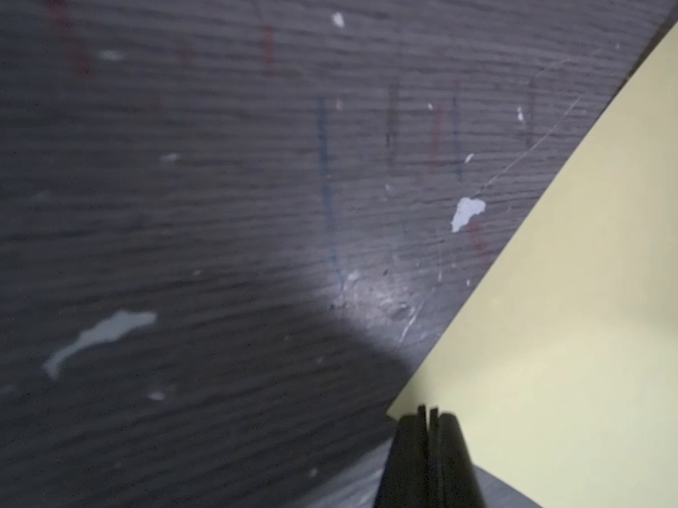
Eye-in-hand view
### Let me check the distance from the surface at (558, 78) to the surface at (377, 262). [mm] Number only.
65

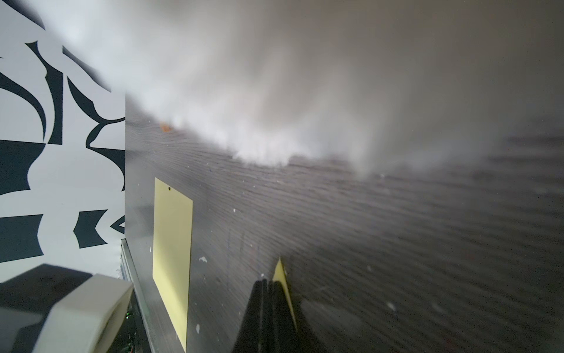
### Let me check the distance from the surface at (347, 319) to the surface at (77, 297). [mm] Number only.
118

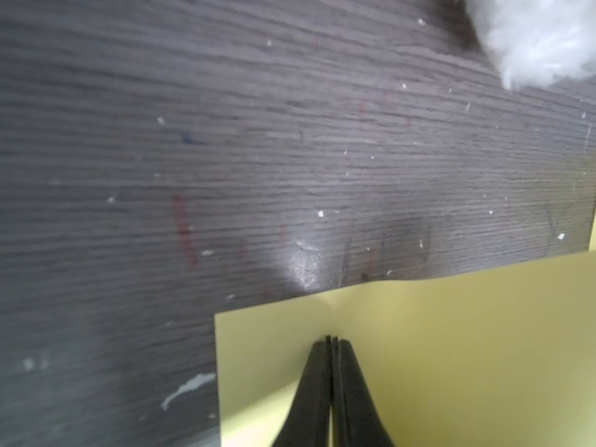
### Let me check the distance from the surface at (166, 160) to the surface at (298, 105). [mm] Number only.
36

